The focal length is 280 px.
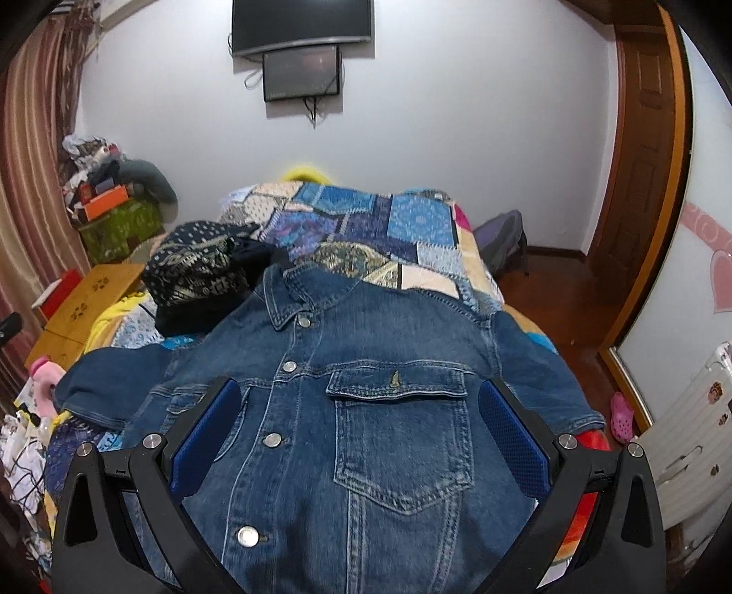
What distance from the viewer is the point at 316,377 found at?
0.283 meters

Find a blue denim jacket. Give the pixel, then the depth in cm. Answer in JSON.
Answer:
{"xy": [366, 393], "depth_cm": 24.2}

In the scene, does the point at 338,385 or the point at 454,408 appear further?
the point at 338,385

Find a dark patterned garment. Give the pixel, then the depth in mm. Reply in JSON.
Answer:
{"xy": [201, 270], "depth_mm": 395}

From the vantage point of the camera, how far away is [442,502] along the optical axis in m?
0.156

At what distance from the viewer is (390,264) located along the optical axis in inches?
18.69

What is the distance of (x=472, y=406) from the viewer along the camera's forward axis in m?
0.233

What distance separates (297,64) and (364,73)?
34.5 centimetres

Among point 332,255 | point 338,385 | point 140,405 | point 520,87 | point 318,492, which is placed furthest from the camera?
point 520,87

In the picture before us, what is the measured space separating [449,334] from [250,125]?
151.6 centimetres

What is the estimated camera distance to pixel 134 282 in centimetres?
68.1

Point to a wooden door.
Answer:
[641,183]

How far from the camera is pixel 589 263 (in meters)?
1.639

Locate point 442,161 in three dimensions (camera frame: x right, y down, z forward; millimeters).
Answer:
(479, -800, 1398)

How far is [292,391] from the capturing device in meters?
0.279

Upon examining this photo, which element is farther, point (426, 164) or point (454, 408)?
point (426, 164)

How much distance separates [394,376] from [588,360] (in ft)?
4.221

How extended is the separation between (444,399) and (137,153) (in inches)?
80.87

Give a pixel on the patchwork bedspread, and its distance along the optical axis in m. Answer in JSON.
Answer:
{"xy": [366, 220], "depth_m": 0.754}

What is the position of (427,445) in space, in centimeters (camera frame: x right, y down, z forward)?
(5.5, 11.2, 19.7)

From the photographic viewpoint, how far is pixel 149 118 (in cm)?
107.3
